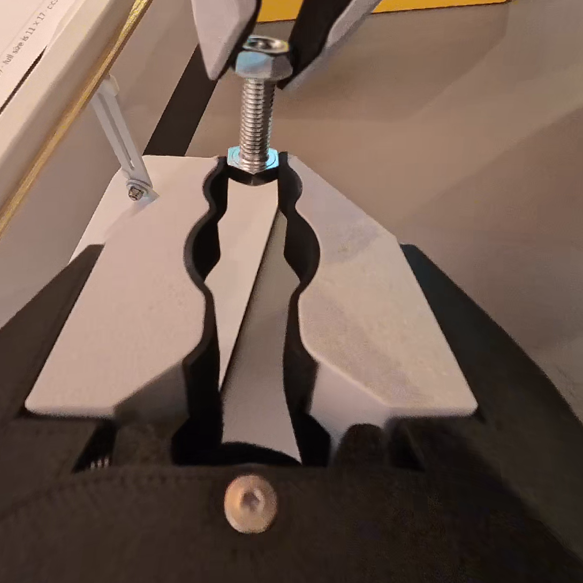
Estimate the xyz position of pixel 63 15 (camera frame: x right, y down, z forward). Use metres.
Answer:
(-0.098, -0.118, 0.157)

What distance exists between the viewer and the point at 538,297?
24.7cm

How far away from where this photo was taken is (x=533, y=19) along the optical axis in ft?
0.995

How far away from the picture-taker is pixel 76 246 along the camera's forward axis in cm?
35.0

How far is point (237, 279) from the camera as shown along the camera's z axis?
29.7cm

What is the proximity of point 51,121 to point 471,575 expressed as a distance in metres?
0.187

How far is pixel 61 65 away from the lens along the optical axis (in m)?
0.151

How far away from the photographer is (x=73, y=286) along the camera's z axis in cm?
8.1

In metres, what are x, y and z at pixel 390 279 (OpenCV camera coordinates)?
(0.019, -0.004, 0.088)

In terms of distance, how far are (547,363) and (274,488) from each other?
8.70 inches

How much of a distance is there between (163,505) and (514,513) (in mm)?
42

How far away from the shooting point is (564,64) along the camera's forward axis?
285mm

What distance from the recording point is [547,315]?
0.244 metres

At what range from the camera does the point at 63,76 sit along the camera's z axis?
15.2cm

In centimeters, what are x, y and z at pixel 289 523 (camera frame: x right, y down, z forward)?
(-0.1, 2.4, 5.4)
